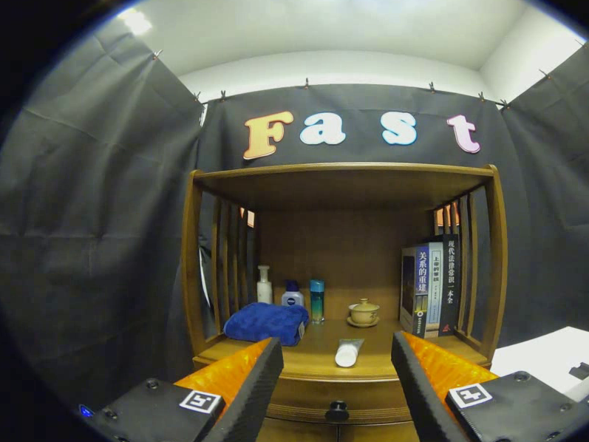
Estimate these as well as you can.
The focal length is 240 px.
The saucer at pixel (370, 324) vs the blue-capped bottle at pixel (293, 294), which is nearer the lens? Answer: saucer
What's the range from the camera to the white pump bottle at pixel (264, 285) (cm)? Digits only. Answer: 70.1
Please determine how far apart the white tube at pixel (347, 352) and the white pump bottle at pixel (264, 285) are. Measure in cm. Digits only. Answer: 39.1
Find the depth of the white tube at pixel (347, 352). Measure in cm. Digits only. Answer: 35.7
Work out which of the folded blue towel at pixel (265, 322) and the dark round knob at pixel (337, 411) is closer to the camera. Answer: dark round knob
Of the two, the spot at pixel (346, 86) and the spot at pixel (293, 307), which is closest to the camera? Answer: spot at pixel (293, 307)
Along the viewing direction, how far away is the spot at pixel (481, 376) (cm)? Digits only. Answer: 5.7
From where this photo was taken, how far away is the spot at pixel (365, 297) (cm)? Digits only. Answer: 67.0
